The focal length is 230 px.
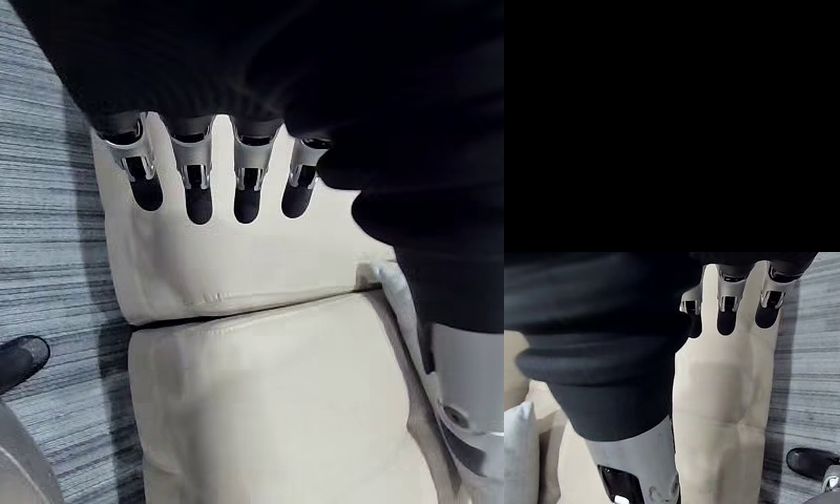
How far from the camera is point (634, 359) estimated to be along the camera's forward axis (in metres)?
0.060

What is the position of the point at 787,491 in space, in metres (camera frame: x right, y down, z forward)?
(0.298, 0.292, 0.568)

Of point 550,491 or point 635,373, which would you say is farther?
point 550,491

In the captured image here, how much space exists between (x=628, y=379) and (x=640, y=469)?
0.103ft

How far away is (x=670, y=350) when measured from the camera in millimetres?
65

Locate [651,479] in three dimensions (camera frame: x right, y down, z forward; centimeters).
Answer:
(-0.6, 3.4, 7.7)

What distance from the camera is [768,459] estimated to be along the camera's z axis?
2.007ft

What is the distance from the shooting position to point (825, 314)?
60.7 centimetres

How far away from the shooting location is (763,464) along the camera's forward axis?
615 millimetres

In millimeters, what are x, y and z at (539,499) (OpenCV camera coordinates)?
(-259, 240, 477)

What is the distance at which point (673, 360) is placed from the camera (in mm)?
70

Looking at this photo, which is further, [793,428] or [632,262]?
[793,428]

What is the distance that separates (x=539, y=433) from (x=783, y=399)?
613 millimetres

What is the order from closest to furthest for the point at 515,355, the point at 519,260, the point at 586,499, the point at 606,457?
the point at 519,260 → the point at 606,457 → the point at 586,499 → the point at 515,355

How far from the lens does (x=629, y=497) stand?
0.257 feet

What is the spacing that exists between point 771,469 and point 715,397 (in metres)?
0.347

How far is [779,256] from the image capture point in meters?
0.079

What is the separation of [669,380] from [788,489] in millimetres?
646

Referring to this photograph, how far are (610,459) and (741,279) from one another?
0.126 meters

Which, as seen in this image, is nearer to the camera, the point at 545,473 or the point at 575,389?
the point at 575,389

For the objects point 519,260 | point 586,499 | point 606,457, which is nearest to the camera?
point 519,260

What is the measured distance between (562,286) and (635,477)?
0.190ft

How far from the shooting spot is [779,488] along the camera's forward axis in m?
0.579
